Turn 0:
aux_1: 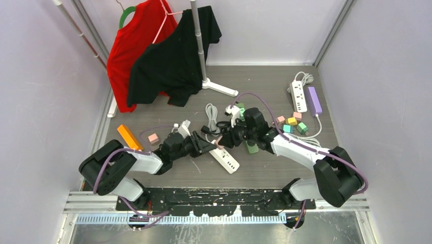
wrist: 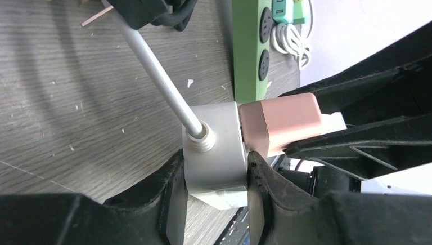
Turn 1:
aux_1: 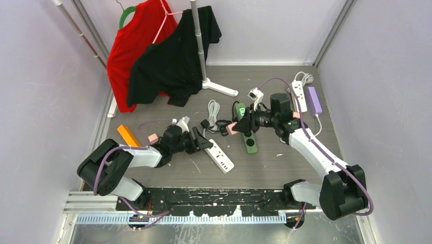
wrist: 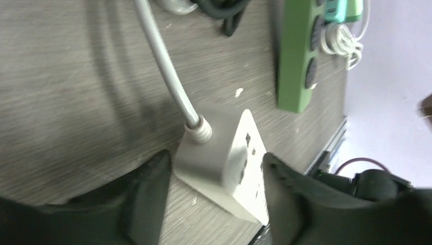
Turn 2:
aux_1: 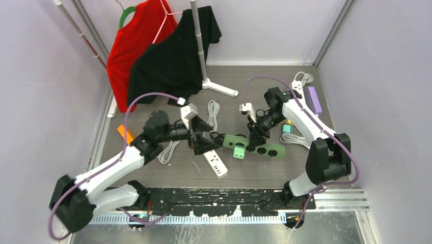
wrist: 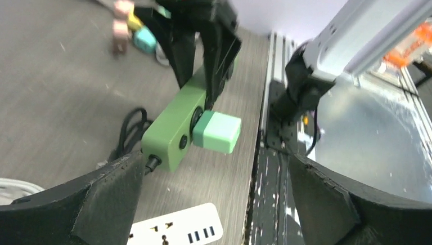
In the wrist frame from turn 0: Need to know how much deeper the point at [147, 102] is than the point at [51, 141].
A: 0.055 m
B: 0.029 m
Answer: A: 0.055 m
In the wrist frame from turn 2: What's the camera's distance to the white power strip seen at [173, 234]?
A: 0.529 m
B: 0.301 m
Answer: B: 0.301 m
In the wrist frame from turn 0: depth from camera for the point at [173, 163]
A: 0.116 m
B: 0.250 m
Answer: A: 0.116 m
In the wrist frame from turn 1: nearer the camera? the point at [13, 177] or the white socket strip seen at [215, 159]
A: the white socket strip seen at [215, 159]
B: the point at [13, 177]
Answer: B: the point at [13, 177]
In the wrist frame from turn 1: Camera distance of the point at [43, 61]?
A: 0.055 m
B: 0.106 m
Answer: B: 0.106 m
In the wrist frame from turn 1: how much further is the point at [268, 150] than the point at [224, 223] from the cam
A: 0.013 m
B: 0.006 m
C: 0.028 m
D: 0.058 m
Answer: D: 0.058 m
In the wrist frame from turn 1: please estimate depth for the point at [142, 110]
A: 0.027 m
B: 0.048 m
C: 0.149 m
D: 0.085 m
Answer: C: 0.149 m
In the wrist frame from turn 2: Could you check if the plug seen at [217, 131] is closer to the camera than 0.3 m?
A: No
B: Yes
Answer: B: Yes
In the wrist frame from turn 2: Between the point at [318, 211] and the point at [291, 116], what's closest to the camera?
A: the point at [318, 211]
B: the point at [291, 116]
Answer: A: the point at [318, 211]
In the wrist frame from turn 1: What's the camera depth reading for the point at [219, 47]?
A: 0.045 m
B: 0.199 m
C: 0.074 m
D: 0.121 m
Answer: B: 0.199 m
